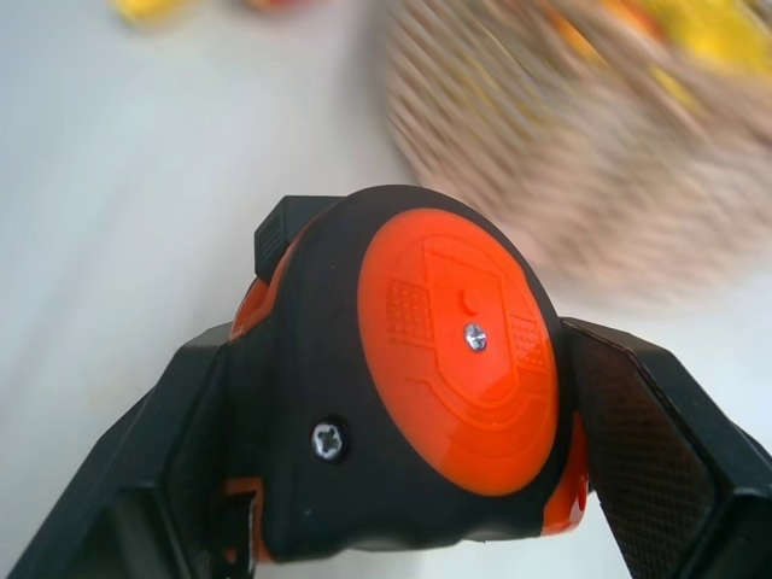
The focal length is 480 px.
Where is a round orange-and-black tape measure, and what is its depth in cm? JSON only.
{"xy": [416, 391], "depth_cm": 7.4}
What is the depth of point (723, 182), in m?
0.154
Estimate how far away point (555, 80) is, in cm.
14.6
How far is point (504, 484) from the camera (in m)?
0.075
